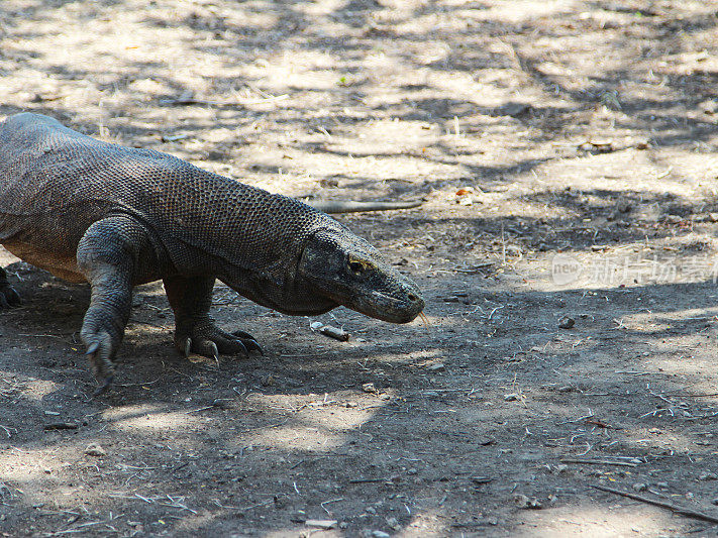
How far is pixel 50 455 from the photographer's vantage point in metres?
5.33

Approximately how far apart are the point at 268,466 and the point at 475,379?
1.97 m

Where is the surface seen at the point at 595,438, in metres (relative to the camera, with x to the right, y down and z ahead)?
(0.87, 0.63, 5.71)

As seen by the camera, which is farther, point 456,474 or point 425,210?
point 425,210

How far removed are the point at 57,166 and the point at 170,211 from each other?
2.69ft

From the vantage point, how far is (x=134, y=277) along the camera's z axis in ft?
22.4

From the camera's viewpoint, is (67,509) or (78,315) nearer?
(67,509)

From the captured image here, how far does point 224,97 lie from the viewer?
1573 cm

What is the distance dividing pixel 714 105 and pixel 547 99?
1.70 metres

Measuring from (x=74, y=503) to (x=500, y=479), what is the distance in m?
1.38

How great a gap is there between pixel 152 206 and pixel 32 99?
8436 mm

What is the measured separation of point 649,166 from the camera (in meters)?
13.4

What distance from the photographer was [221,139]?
14253 millimetres

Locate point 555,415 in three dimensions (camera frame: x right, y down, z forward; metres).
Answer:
(0.79, 0.58, 6.18)

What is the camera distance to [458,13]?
1869 centimetres

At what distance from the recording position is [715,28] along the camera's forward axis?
17.3 meters

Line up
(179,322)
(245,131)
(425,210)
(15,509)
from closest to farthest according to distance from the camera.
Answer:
(15,509) < (179,322) < (425,210) < (245,131)

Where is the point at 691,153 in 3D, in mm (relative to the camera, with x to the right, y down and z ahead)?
(2927, -1014, 13641)

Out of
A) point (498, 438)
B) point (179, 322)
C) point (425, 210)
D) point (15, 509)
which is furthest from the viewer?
point (425, 210)

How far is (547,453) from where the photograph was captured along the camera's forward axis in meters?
5.48

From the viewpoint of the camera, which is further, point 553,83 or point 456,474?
point 553,83

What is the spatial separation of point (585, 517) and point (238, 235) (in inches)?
107

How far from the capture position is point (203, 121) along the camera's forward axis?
14.9m
